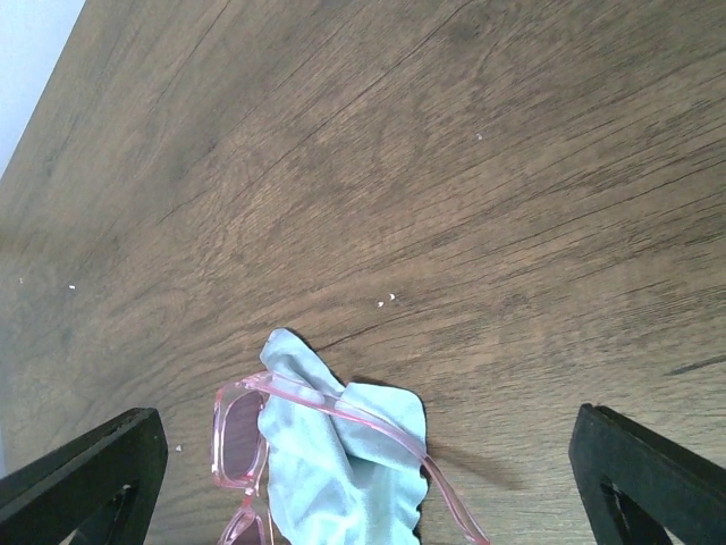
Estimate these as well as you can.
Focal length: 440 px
* **the soft light-blue cloth at pixel x=346, y=485 distance (gripper tips):** 140 mm
